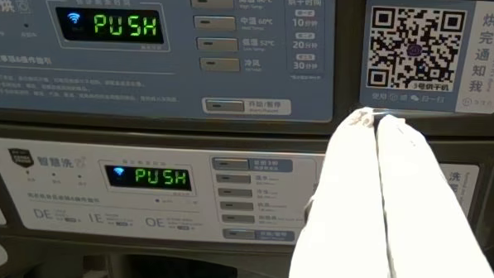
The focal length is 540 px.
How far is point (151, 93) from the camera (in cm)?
39.0
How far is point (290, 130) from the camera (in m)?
0.41
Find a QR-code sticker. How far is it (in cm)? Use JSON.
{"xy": [414, 32], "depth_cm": 36.0}
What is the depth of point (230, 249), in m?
0.49
